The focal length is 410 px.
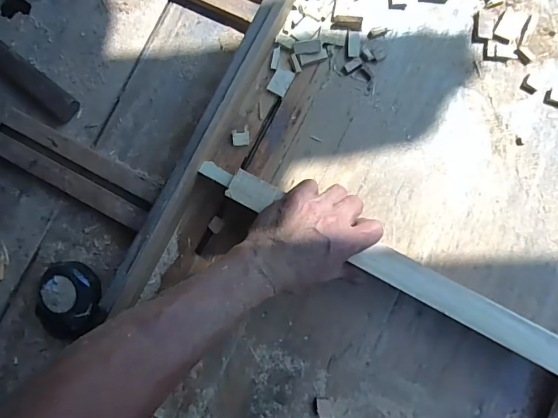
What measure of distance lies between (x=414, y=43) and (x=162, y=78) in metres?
0.299

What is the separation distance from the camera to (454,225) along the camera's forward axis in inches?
18.67

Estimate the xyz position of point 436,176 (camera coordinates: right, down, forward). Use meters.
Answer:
(0.173, -0.039, 0.480)

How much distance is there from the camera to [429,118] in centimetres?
48.3

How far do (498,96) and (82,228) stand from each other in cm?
50.0

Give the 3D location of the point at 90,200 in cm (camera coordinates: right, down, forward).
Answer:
(-21.9, -1.1, 45.9)

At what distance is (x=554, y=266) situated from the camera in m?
0.476

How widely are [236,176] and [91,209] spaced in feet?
0.605

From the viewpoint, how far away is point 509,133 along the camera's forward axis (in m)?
0.480

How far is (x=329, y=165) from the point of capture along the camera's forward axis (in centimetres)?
47.9

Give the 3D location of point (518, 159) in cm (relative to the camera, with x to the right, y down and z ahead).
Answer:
(25.8, -5.7, 48.0)

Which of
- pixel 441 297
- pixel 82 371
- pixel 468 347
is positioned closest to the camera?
pixel 82 371

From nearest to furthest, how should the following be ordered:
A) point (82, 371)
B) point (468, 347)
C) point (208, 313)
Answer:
1. point (82, 371)
2. point (208, 313)
3. point (468, 347)

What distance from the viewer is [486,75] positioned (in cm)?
48.5

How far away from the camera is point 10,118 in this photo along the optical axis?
465 mm

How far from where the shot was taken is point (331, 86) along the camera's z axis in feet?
1.580

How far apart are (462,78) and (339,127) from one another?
0.485 ft

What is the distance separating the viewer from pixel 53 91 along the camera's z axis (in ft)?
1.551

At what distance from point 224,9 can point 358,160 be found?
237 millimetres

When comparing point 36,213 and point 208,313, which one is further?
point 36,213

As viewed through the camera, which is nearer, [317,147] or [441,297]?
[441,297]

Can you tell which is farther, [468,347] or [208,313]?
[468,347]

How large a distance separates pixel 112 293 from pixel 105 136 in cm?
18.9
